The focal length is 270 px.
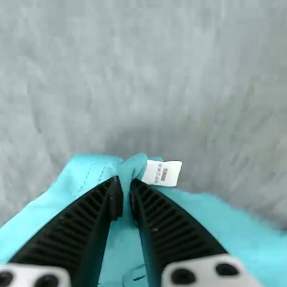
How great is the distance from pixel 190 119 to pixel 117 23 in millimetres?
73

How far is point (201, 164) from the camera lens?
7.52 inches

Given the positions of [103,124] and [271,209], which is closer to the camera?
[103,124]

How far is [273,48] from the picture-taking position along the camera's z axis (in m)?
0.177

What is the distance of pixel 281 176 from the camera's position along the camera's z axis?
0.683 feet

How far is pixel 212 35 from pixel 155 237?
126mm

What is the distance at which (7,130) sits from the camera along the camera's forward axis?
15.9 cm

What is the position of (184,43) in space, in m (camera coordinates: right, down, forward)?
(0.025, -0.060, 0.165)

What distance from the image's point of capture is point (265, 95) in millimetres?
185

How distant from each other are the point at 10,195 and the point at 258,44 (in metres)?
0.181

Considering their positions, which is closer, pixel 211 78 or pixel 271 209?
pixel 211 78

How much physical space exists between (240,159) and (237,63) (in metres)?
0.066

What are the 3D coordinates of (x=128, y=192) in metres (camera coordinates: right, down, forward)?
(-0.008, 0.025, 0.138)

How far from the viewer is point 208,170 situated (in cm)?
19.4

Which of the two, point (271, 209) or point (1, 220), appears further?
point (271, 209)

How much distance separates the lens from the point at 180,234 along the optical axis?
95 mm

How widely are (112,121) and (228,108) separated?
0.250 feet

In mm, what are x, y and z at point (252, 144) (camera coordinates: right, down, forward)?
(76, 0, 194)

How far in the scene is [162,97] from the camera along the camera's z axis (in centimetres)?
17.1

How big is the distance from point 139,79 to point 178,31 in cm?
3.6

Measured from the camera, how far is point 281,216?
0.220 metres
